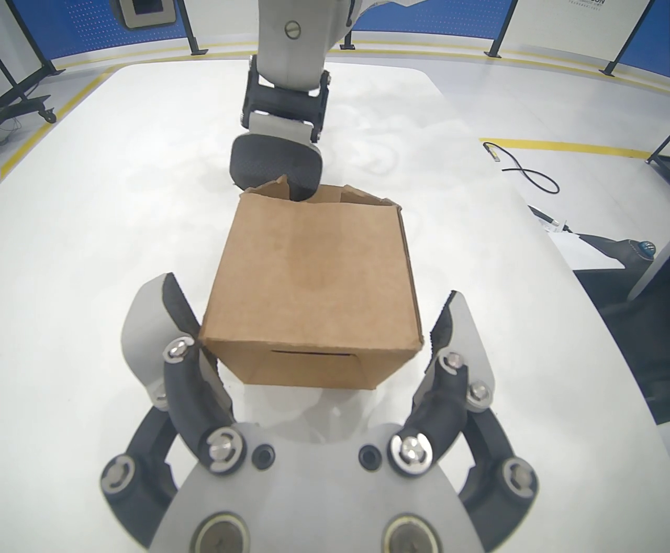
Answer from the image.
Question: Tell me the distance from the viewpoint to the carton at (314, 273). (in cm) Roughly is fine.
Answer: 10 centimeters

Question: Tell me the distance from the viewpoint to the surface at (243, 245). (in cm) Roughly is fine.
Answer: 11 centimeters

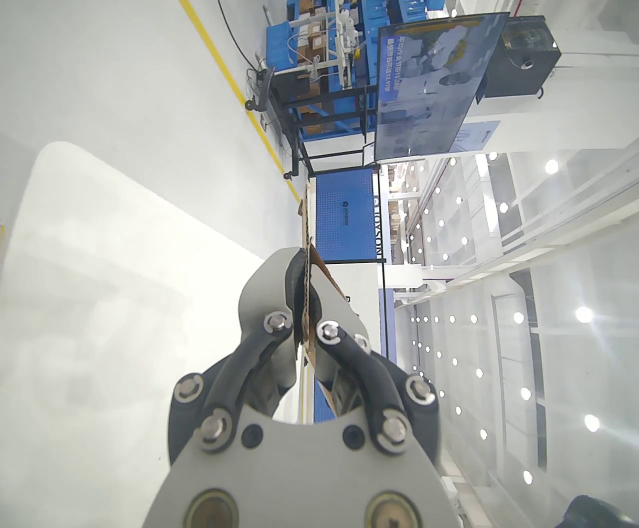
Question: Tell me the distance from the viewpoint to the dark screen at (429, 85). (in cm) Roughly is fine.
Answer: 181 centimeters

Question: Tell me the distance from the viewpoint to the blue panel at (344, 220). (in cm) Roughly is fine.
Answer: 374 centimeters

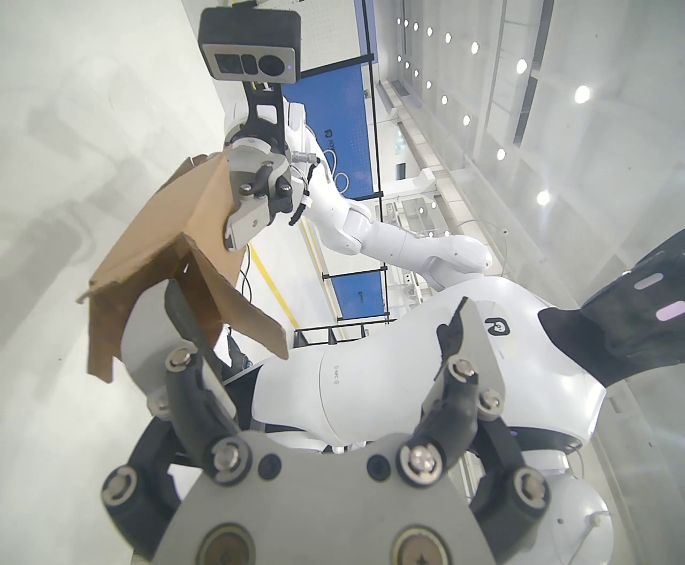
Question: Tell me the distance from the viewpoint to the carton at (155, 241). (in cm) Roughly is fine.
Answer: 11 centimeters

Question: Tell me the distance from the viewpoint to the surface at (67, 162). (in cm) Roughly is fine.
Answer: 24 centimeters

